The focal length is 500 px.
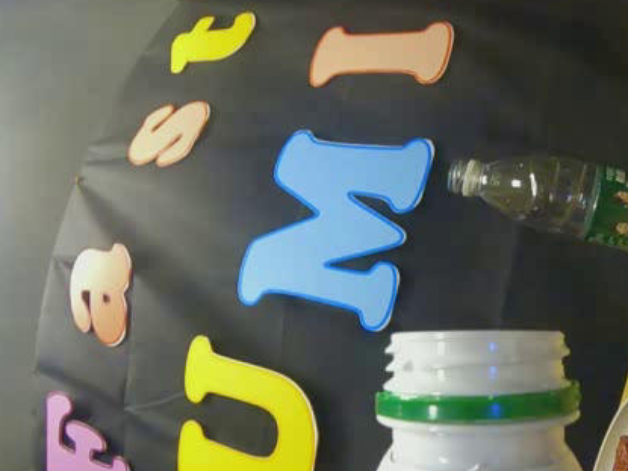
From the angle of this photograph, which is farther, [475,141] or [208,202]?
[208,202]

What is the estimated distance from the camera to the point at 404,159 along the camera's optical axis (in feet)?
2.608

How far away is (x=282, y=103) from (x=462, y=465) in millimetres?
953

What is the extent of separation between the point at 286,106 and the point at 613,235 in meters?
0.771

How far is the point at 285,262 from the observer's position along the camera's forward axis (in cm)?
83.5

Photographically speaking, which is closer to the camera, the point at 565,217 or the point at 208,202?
the point at 565,217

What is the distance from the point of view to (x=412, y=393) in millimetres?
83

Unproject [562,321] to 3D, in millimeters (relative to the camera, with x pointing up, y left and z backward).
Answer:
(-127, -336, -605)

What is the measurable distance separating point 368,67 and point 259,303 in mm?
521

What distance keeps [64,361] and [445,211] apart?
0.948 metres

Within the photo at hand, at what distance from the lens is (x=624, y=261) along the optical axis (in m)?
0.591

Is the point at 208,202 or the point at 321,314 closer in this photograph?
the point at 321,314

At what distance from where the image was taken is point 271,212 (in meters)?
0.879

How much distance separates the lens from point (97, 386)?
99.4 centimetres

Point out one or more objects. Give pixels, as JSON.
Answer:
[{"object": "clear plastic bottle", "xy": [572, 199]}]

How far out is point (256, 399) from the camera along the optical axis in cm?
79.0

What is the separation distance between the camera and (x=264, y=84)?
0.998 m

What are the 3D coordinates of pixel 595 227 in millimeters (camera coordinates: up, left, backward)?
(13, -173, -279)
